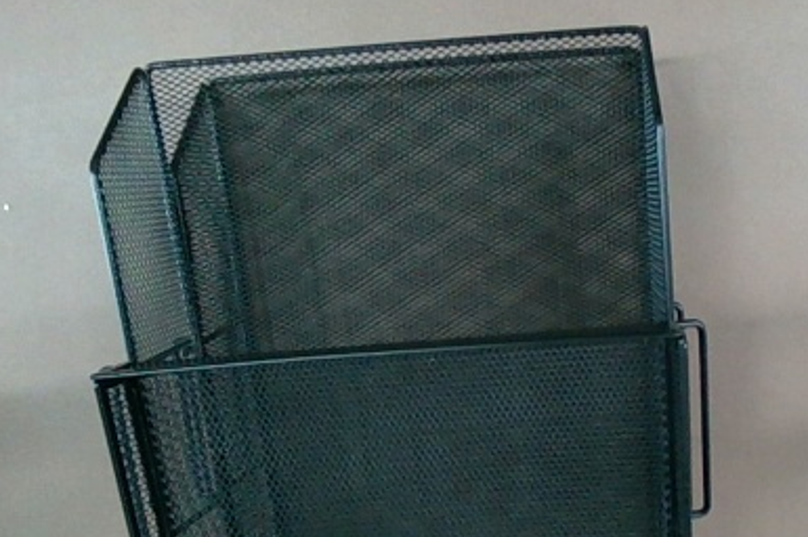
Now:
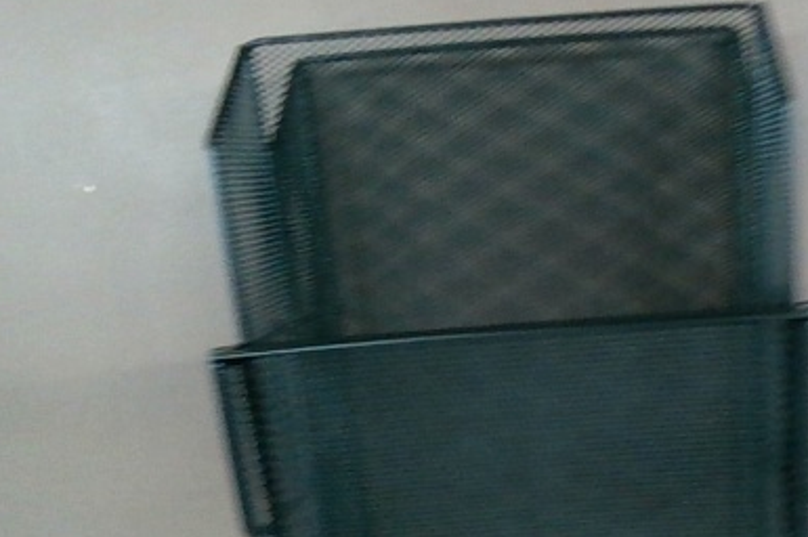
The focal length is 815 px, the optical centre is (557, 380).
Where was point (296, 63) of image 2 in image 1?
[206, 85]
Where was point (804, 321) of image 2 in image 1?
[679, 341]
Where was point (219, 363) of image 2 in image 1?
[99, 383]
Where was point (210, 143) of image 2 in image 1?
[95, 167]
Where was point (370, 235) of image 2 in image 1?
[282, 253]
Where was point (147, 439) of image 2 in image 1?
[68, 454]
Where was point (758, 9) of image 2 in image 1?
[646, 33]
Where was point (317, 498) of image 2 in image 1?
[224, 513]
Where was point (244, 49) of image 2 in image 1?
[138, 72]
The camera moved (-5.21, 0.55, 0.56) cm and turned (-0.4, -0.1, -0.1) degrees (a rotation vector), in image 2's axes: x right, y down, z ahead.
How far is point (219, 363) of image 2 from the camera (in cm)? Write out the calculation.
In image 1: (99, 383)
Lens distortion: small
With the camera's turn undone = (99, 383) rotated by (0.4, 0.1, 0.1) degrees = (101, 377)
Disparity in x = 101 - 219 = -118 px
Pixels from centre = 101 - 557 = -456 px
Depth = (focal length * move right - pixels from centre * move ahead) / disparity = (815 * (-5.21) - (-456) * 0.56) / (-118) = (-4246.15 - (-255.36)) / (-118) = -3990.79 / (-118) = 33.8 cm
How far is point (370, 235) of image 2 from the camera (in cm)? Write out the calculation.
In image 1: (282, 253)
Lens distortion: small
With the camera's turn undone = (282, 253) rotated by (0.4, 0.1, 0.1) degrees = (284, 247)
Disparity in x = 284 - 370 = -86 px
Pixels from centre = 284 - 557 = -273 px
Depth = (focal length * move right - pixels from centre * move ahead) / disparity = (815 * (-5.21) - (-273) * 0.56) / (-86) = (-4246.15 - (-152.88)) / (-86) = -4093.27 / (-86) = 47.6 cm
